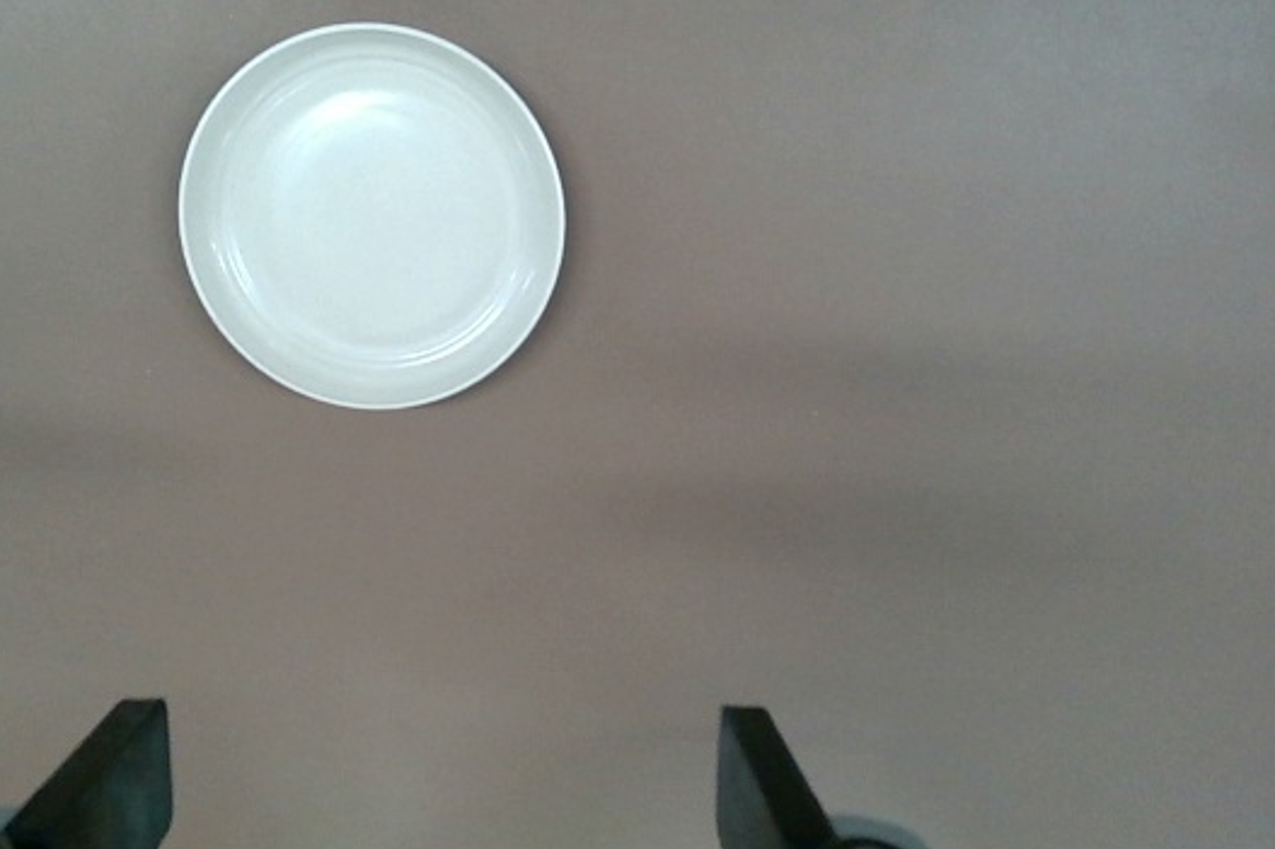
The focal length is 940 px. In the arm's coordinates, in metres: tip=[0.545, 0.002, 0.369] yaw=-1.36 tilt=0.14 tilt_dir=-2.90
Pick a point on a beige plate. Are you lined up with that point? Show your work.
Beige plate: pixel (373, 214)
Spot straight below the gripper: (484, 327)
Offset right in the picture ~ -0.057 m
Offset up in the picture ~ 0.061 m
Picture right, in the arm's axes = (cos(yaw), sin(yaw)) = (cos(-1.36), sin(-1.36)) = (0.209, -0.978)
Picture up, in the arm's axes = (-sin(yaw), cos(yaw)) = (0.978, 0.209)
Move = offset right * picture right + offset up * picture up = -0.057 * (0.209, -0.978) + 0.061 * (0.978, 0.209) = (0.048, 0.068) m
Goal = tip + move = (0.545, 0.002) + (0.048, 0.068) = (0.593, 0.070) m
Length of the move = sqrt(0.048**2 + 0.068**2) = 0.083 m
Lined up (within 0.02 m)? 0.083 >= 0.02, so no
